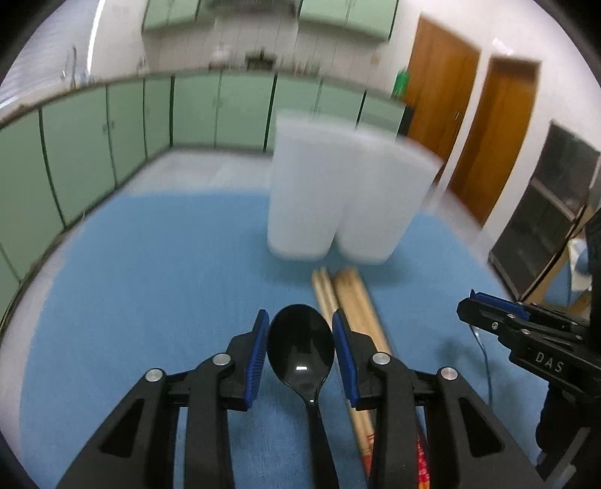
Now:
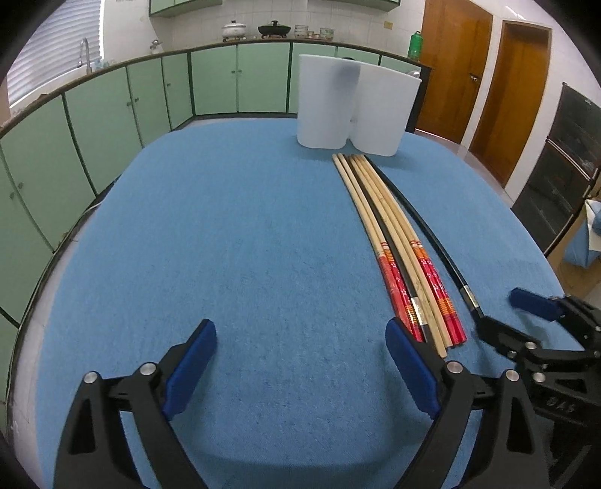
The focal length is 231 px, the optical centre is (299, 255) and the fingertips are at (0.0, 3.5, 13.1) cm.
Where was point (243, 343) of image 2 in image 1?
out of view
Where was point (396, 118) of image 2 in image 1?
[399, 218]
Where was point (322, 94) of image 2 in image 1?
[304, 188]
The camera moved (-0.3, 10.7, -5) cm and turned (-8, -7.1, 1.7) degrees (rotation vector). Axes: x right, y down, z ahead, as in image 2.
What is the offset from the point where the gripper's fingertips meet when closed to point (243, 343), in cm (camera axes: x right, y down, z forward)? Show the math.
In image 1: out of view, so can't triangulate
Estimated depth ≈ 11.8 cm
Right of the camera ≈ -3.1 cm
Down from the camera ≈ 4.9 cm
From the fingertips = (right, down, depth) − fingertips = (-3.1, 4.9, 11.8) − (0.0, 3.5, 13.1) = (-3.1, 1.4, -1.3) cm
Would the fingertips close on that exact spot? maybe
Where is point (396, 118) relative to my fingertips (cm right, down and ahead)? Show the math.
In image 1: (399, 218)
Lens distortion: too large to triangulate
Estimated depth ≈ 23.3 cm
Right of the camera ≈ 12.2 cm
Down from the camera ≈ -17.2 cm
From the fingertips = (right, down, depth) − fingertips = (12.2, -17.2, 23.3) − (0.0, 3.5, 13.1) = (12.2, -20.7, 10.2) cm
Would the fingertips close on that exact spot? no
